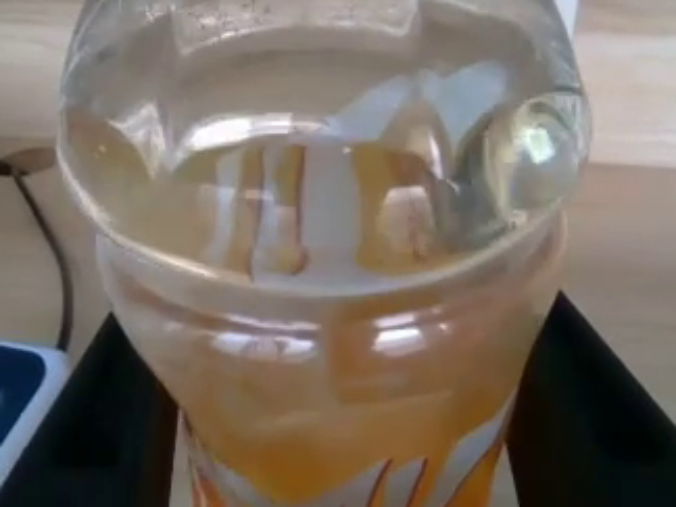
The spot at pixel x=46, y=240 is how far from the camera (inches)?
Approximately 15.1 inches.
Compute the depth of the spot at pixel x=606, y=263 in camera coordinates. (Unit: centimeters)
Approximately 32.7 centimeters.
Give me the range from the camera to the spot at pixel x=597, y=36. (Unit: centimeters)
Approximately 39.2 centimeters.
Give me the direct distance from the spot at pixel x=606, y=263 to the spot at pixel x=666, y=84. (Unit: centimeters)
Approximately 12.8 centimeters.
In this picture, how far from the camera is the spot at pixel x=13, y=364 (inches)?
Approximately 7.8 inches.
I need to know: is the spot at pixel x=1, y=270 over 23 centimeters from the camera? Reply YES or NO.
YES.
